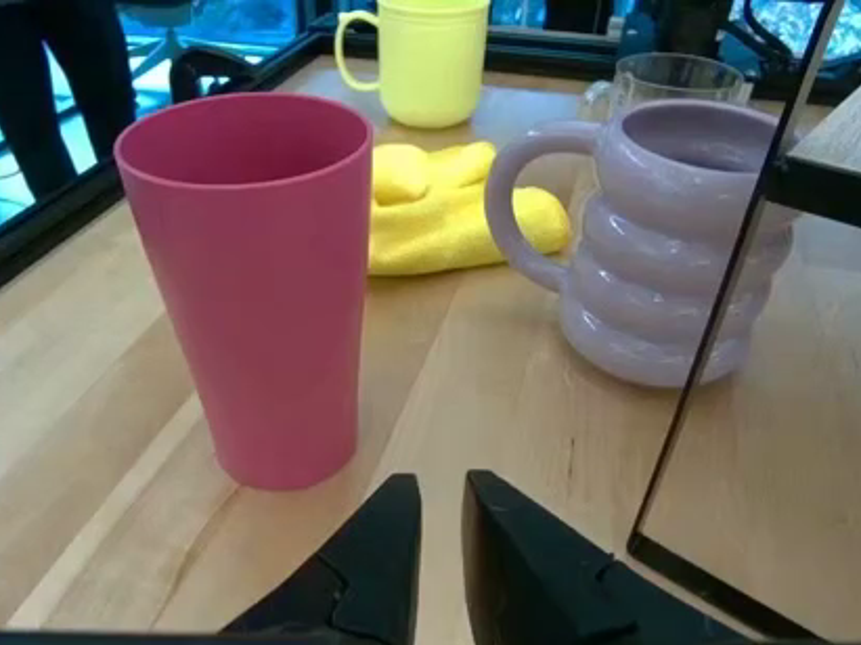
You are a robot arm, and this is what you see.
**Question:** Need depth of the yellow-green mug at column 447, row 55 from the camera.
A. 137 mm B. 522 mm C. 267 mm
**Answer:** B. 522 mm

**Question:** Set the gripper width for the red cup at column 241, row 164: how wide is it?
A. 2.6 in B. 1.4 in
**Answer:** A. 2.6 in

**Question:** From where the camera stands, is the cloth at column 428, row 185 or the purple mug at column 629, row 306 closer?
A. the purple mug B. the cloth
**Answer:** A. the purple mug

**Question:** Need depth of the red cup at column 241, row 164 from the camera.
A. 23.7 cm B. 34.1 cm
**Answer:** A. 23.7 cm

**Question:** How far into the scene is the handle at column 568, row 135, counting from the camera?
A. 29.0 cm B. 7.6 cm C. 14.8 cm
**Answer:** A. 29.0 cm

